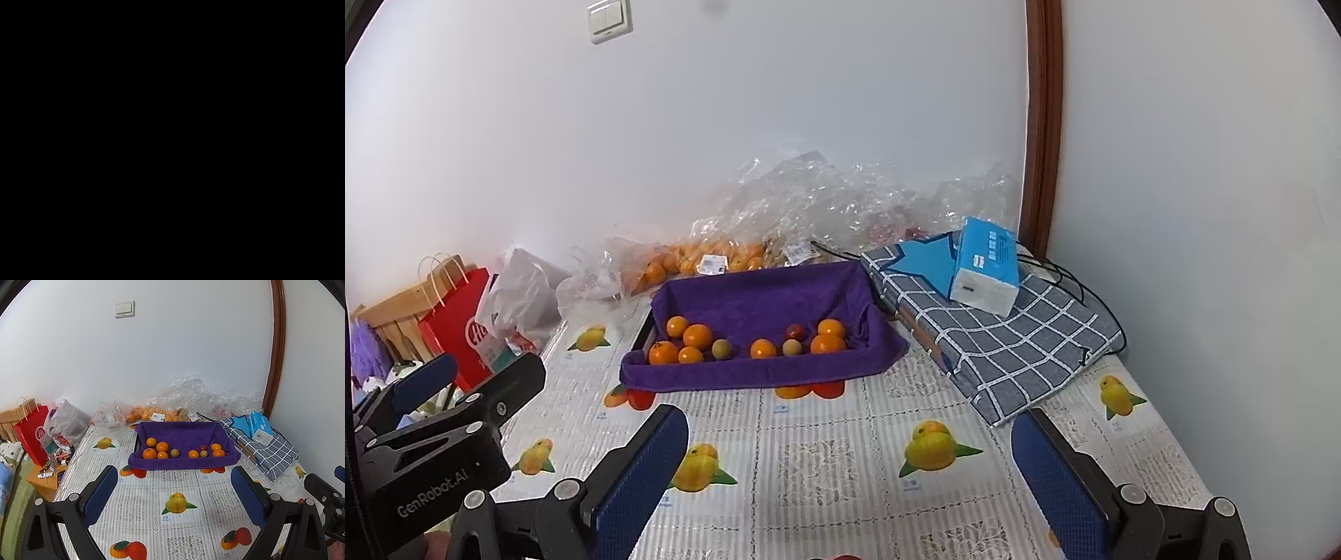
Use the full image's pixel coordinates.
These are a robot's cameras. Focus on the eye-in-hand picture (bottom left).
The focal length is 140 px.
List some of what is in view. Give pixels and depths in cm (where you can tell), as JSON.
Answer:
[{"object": "folded checked cloth", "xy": [267, 451], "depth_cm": 45.4}, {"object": "blue tissue pack", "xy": [260, 425], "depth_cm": 49.1}, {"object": "red bag", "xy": [33, 434]}, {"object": "small red fruit", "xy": [202, 448], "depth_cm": 46.6}, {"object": "purple towel", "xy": [183, 463], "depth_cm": 40.3}]

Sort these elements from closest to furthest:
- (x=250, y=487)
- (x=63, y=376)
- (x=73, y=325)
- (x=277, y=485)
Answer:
1. (x=250, y=487)
2. (x=277, y=485)
3. (x=73, y=325)
4. (x=63, y=376)

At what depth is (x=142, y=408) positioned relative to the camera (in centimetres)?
66.5

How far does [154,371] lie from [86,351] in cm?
36.1

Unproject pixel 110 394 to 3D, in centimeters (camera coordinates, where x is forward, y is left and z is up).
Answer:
(66.5, 31.5, 12.9)

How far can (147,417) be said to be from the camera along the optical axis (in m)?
0.637

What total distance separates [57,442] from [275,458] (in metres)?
1.031

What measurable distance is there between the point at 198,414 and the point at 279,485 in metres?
0.450

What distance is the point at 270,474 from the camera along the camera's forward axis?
0.352 m

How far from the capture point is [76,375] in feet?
1.929

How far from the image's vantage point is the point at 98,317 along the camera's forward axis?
46.5 cm

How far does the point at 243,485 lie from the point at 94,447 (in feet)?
1.705

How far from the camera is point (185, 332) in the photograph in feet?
1.822

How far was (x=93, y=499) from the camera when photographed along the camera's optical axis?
67mm

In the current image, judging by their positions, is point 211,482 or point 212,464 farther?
point 212,464

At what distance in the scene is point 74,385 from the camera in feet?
2.000

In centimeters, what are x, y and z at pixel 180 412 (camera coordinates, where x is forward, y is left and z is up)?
(65.7, -3.8, 3.6)

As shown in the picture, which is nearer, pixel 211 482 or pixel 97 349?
pixel 211 482
